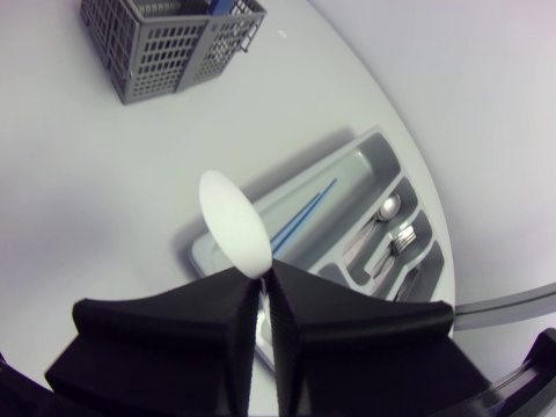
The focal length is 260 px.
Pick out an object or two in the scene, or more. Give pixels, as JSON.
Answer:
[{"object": "white spoon", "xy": [233, 224]}]

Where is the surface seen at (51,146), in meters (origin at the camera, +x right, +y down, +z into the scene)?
(-0.217, -0.057, 0.178)

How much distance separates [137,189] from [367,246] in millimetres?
309

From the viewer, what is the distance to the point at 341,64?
0.532 meters

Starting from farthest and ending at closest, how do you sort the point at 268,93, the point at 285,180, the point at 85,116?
the point at 268,93 → the point at 285,180 → the point at 85,116

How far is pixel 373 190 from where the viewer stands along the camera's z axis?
38.5 centimetres

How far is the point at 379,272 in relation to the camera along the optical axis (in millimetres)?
368

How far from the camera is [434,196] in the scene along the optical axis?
0.602 m

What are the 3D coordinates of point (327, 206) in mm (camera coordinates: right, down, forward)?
(67, -2, 354)

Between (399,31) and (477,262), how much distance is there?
718 mm

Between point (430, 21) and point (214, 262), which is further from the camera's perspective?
point (430, 21)

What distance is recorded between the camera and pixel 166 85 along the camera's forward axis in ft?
0.803

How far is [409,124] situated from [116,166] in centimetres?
68.8

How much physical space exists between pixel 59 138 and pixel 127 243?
0.423 feet

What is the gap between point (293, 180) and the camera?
0.883 ft

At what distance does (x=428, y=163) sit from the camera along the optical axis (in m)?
0.649

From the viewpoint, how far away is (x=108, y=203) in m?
0.204

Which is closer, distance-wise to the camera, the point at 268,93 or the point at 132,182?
the point at 132,182
